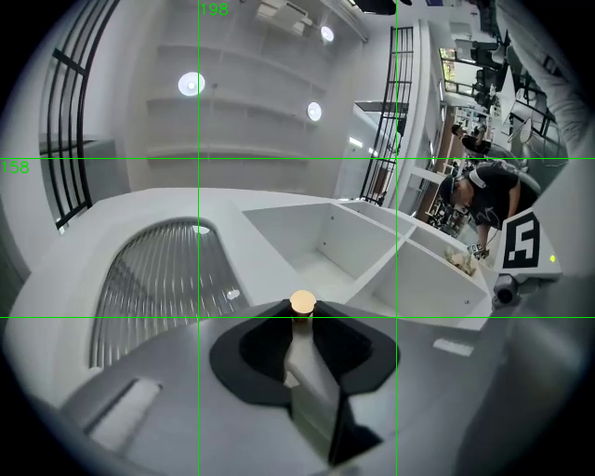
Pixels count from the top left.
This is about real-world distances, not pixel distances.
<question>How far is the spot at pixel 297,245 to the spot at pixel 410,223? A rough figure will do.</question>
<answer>2 feet</answer>
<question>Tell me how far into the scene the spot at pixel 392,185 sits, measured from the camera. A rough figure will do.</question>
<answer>11 feet</answer>
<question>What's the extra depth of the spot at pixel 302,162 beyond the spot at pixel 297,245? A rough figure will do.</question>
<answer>14 feet</answer>
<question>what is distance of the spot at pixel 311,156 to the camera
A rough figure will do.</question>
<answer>16 feet</answer>
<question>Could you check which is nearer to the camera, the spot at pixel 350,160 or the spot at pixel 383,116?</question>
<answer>the spot at pixel 383,116</answer>
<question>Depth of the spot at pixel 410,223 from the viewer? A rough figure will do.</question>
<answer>2 feet</answer>
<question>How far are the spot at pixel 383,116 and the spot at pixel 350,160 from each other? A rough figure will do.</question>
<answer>7 feet</answer>
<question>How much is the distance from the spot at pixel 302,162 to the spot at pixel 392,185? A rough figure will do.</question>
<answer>10 feet</answer>
